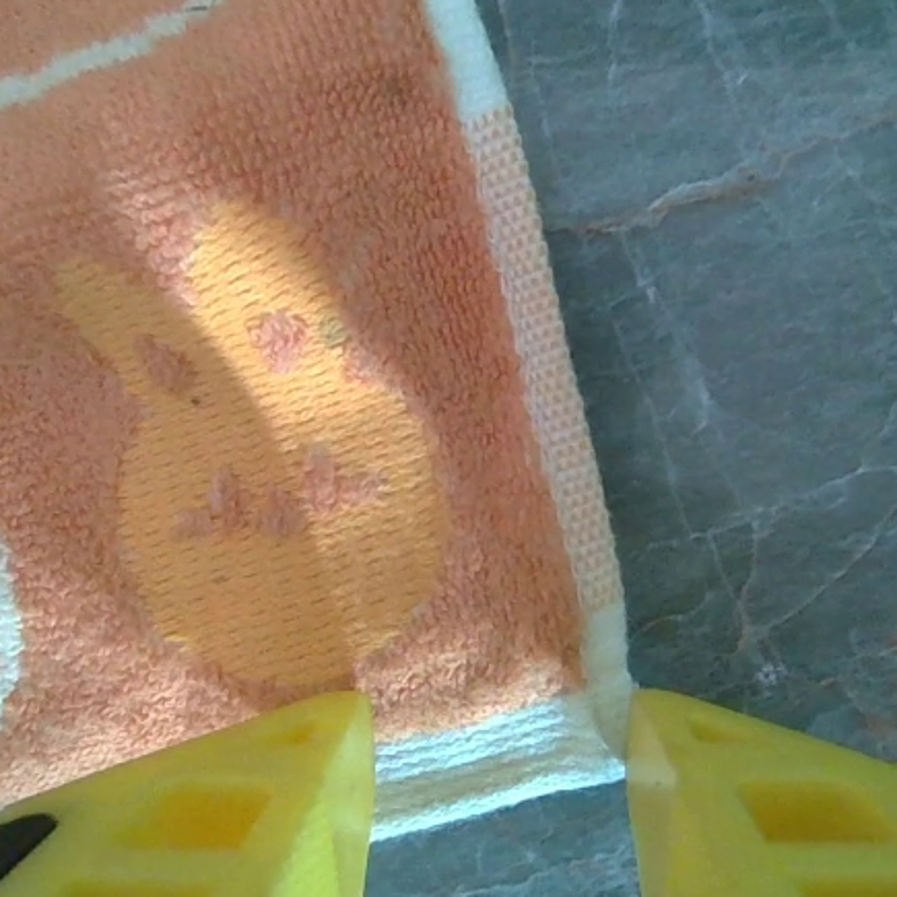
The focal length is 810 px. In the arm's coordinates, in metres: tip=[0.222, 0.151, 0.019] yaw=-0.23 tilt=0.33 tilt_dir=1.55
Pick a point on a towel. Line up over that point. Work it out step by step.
Towel: at (209, 427)
Going straight down, the gripper lands at: (504, 712)
Gap right in the image ≈ -0.036 m
Gap up in the image ≈ 0.034 m
Image right, in the arm's axes = (cos(yaw), sin(yaw)) = (cos(-0.23), sin(-0.23)) = (0.974, -0.228)
Image up, in the arm's axes = (-sin(yaw), cos(yaw)) = (0.228, 0.974)
Move = gap right · image right + gap up · image up = -0.036 · (0.974, -0.228) + 0.034 · (0.228, 0.974) = (-0.027, 0.041) m
Goal = tip + move = (0.222, 0.151) + (-0.027, 0.041) = (0.195, 0.192) m
Distance to move = √((-0.027)² + 0.041²) = 0.049 m
Lined up to begin with (within 0.02 m)? 0.049 ≥ 0.02, so no
